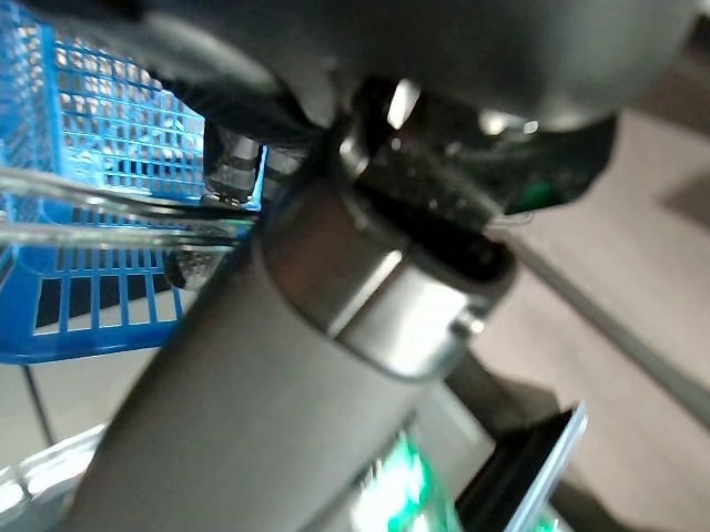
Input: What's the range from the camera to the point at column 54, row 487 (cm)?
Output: About 36.4 centimeters.
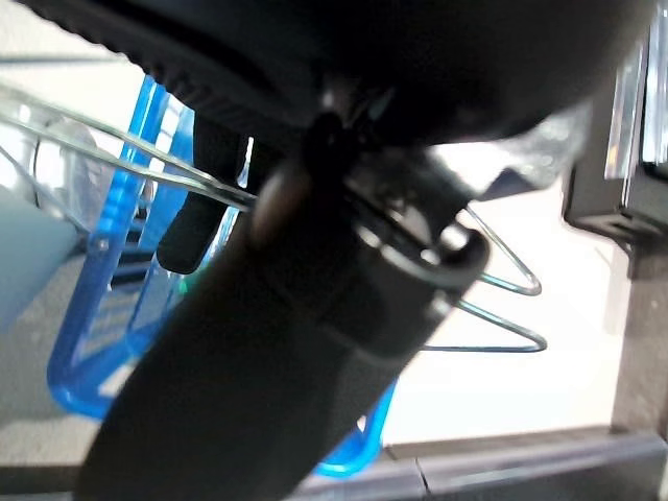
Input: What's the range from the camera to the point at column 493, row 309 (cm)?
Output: About 75.7 centimeters.
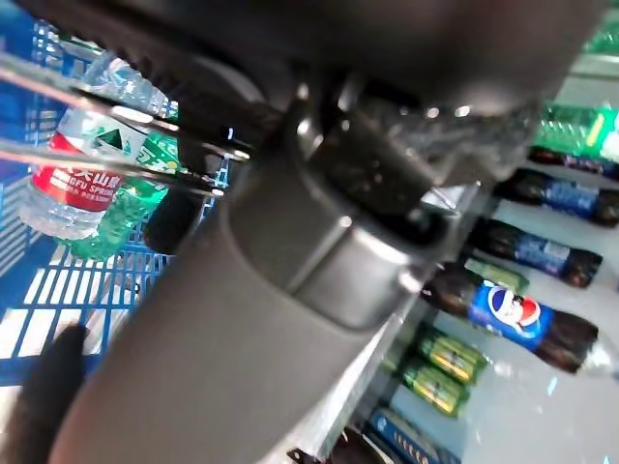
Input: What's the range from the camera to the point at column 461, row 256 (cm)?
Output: About 50.4 centimeters.
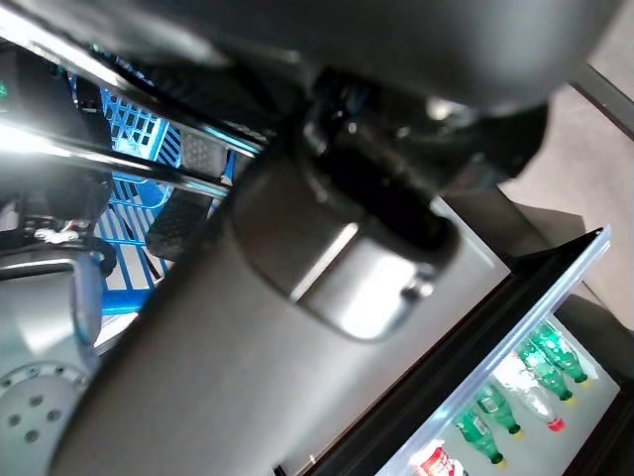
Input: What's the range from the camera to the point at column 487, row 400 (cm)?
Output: About 63.1 centimeters.
